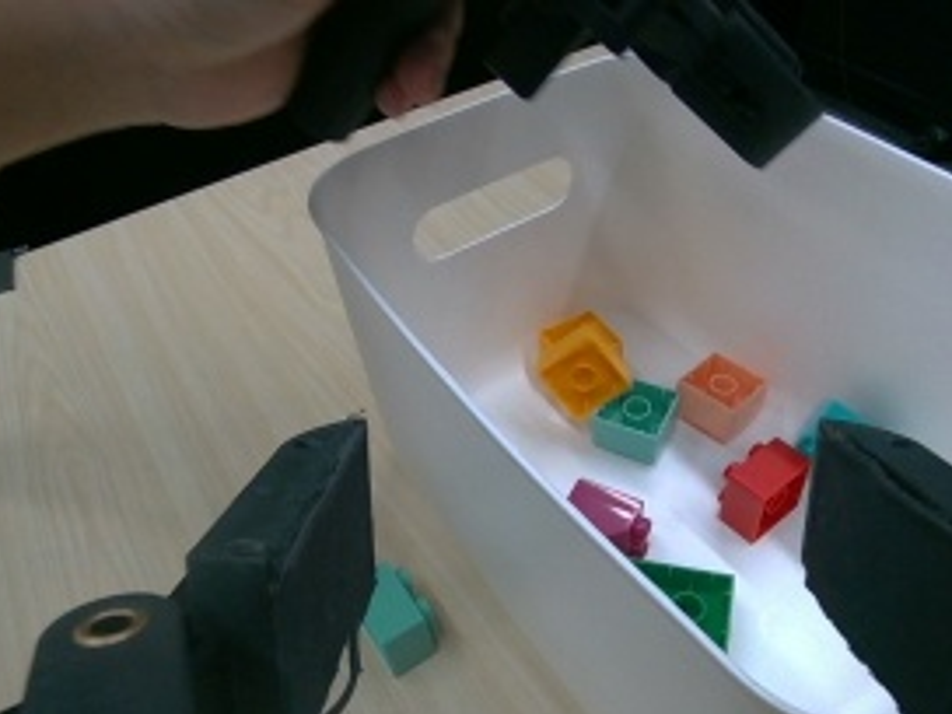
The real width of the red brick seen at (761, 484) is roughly 4 cm.
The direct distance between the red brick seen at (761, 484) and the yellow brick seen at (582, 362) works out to 11 cm.
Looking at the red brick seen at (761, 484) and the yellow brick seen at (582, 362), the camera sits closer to the red brick.
